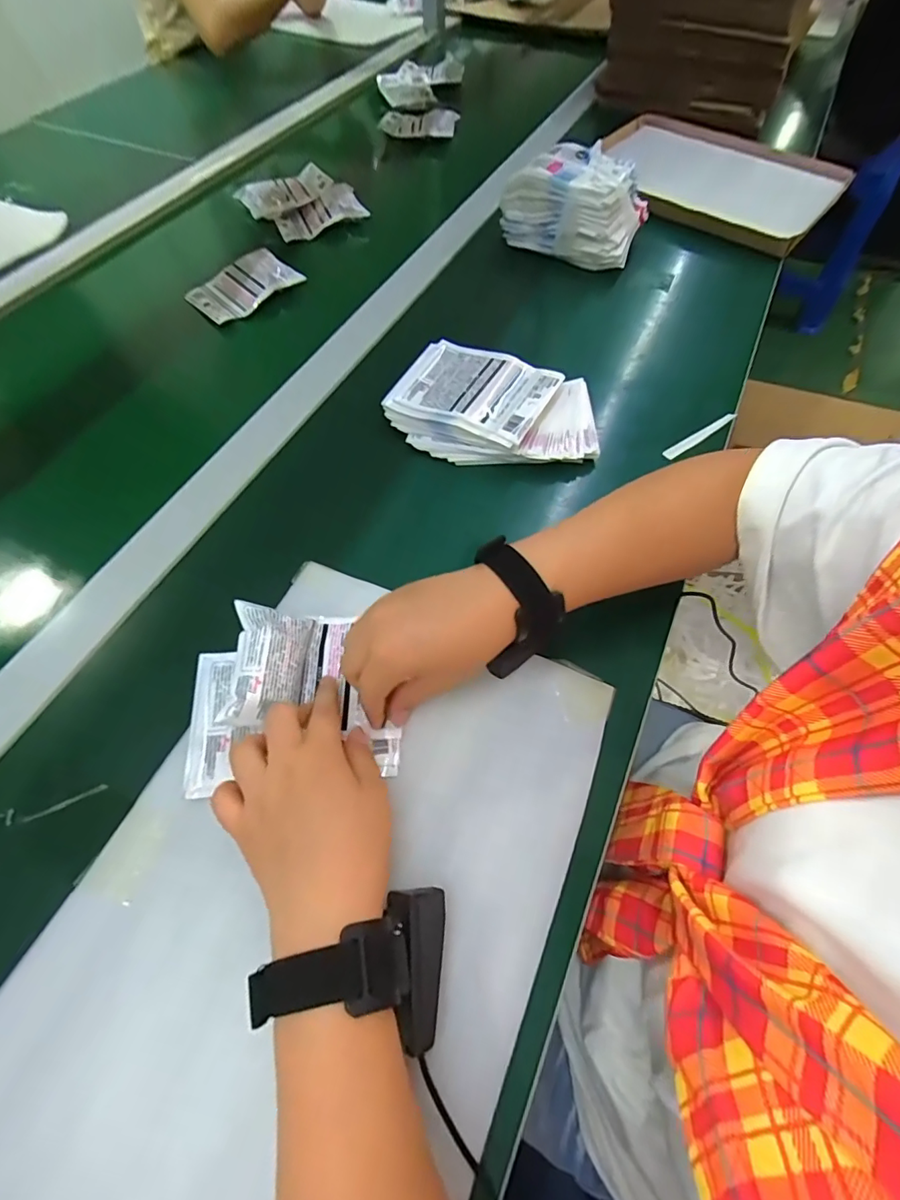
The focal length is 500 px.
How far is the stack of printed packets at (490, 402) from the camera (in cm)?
49.9
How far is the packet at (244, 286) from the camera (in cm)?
63.8
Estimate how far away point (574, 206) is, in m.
0.596
